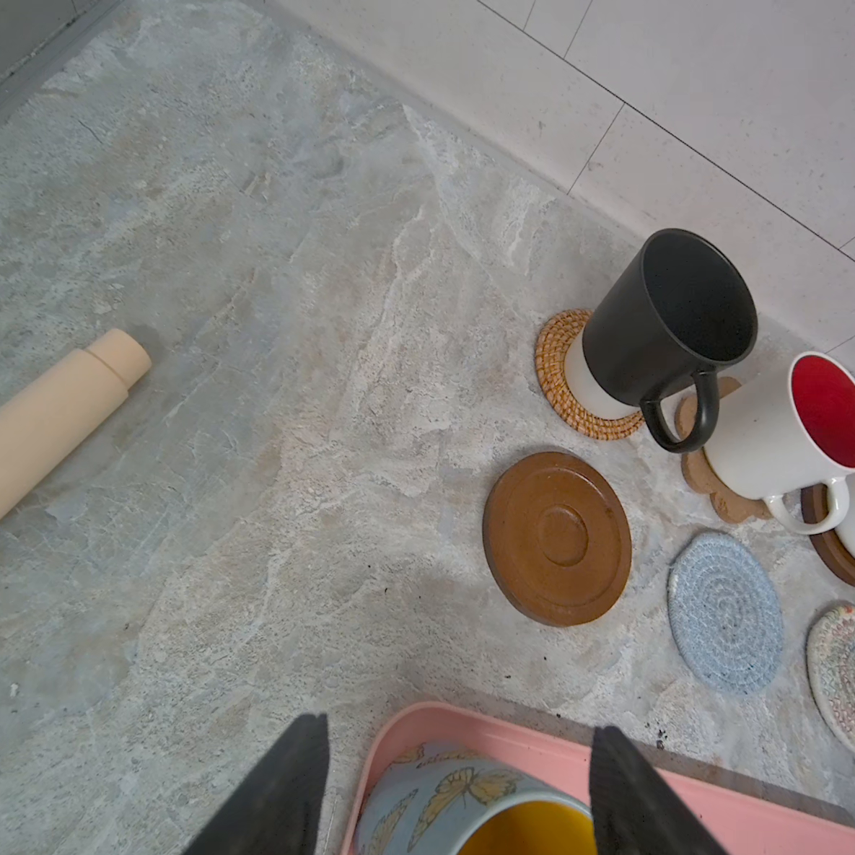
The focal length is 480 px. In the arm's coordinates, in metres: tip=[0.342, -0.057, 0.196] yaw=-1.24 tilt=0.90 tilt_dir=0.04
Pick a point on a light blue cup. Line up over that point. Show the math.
Light blue cup: pixel (446, 788)
Spot straight below the gripper: (330, 696)
Offset right in the picture: about 0.037 m
Offset up in the picture: about -0.028 m
Picture right, in the arm's axes = (cos(yaw), sin(yaw)) = (cos(-1.24), sin(-1.24)) = (0.325, -0.946)
Picture up, in the arm's axes = (-sin(yaw), cos(yaw)) = (0.946, 0.325)
Move = offset right * picture right + offset up * picture up = 0.037 * (0.325, -0.946) + (-0.028) * (0.946, 0.325) = (-0.014, -0.044) m
Goal = tip + move = (0.342, -0.057) + (-0.014, -0.044) = (0.328, -0.101) m
Distance to move = sqrt((-0.014)^2 + (-0.044)^2) = 0.046 m
Lined up before moving (within 0.02 m)? 0.046 >= 0.02, so no
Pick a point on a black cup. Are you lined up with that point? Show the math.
Black cup: pixel (643, 353)
Spot straight below the gripper: (330, 696)
Offset right in the picture: about 0.158 m
Offset up in the picture: about 0.177 m
Picture right, in the arm's axes = (cos(yaw), sin(yaw)) = (cos(-1.24), sin(-1.24)) = (0.325, -0.946)
Picture up, in the arm's axes = (-sin(yaw), cos(yaw)) = (0.946, 0.325)
Move = offset right * picture right + offset up * picture up = 0.158 * (0.325, -0.946) + 0.177 * (0.946, 0.325) = (0.219, -0.092) m
Goal = tip + move = (0.342, -0.057) + (0.219, -0.092) = (0.561, -0.149) m
Distance to move = sqrt(0.219^2 + (-0.092)^2) = 0.238 m
Lined up (within 0.02 m)? 0.238 >= 0.02, so no
